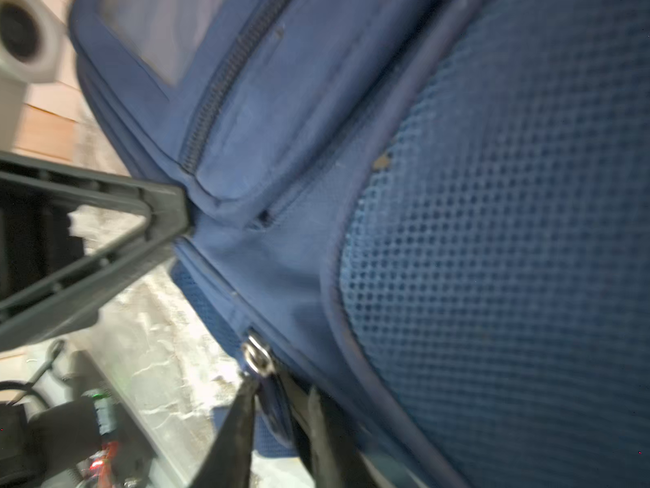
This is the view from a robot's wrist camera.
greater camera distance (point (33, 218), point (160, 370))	Point (160, 370).
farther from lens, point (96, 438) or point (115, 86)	Point (96, 438).
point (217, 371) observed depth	225 millimetres.
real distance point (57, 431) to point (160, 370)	118 millimetres.
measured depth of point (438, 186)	57 millimetres.
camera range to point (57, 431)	239 millimetres.
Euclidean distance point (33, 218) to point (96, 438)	301 millimetres.
